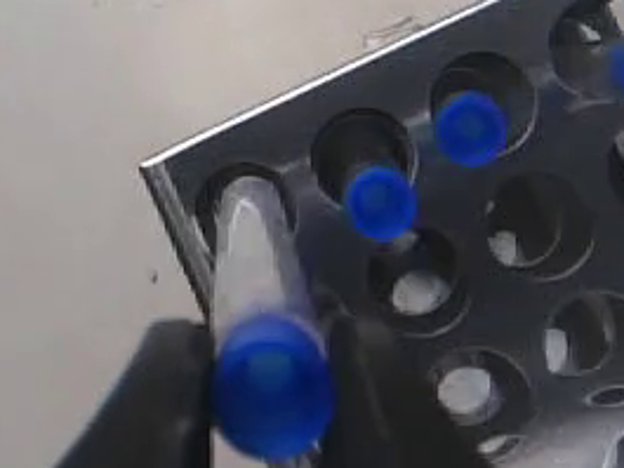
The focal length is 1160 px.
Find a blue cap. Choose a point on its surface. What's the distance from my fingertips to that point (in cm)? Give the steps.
Where the fingertips would meet: pixel (272, 403), depth: about 12.0 cm
Blue cap: pixel (271, 379), depth: about 11.0 cm
Forward = object depth - fingertip depth = 11.0 - 12.0 = -1.0 cm
Right of the fingertips: about 0.0 cm
Down from the fingertips: about -0.5 cm
Straight-line distance = sqrt(forward^2 + right^2 + down^2) = sqrt((-1.0)^2 + 0.0^2 + (-0.5)^2) = 1.1 cm
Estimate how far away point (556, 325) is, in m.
0.226
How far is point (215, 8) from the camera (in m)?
0.319
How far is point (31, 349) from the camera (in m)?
0.314
